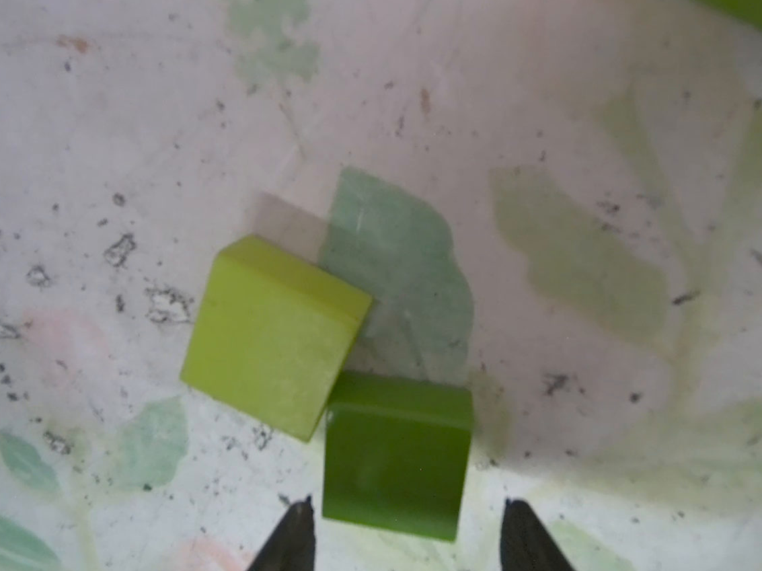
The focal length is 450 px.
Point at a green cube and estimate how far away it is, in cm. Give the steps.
Position in the image: (279, 322)
Endpoints: (236, 408), (302, 260)
Apparent span = sqrt((302 - 236)^2 + (408 - 260)^2) = 162 px
True span ≈ 3.2 cm
Depth = focal length * true span / apparent span = 450 * 3.2 / 162 = 8.9 cm
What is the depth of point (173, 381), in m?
0.114
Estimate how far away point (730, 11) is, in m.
0.075
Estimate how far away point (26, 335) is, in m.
0.115
